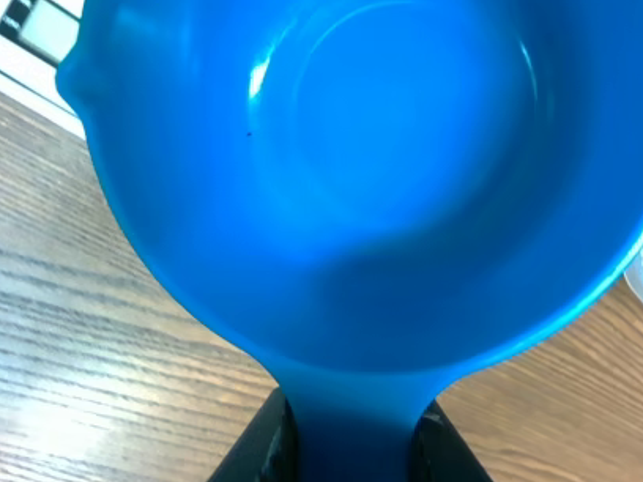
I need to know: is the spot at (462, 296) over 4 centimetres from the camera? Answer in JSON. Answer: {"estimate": true}
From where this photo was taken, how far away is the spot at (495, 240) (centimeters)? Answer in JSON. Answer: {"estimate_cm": 9.5}
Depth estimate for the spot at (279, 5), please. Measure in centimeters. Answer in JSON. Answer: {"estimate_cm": 10.1}
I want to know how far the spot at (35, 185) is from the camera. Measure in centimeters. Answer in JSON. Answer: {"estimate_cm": 25.3}
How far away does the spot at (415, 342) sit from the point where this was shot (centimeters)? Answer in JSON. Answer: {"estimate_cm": 8.3}
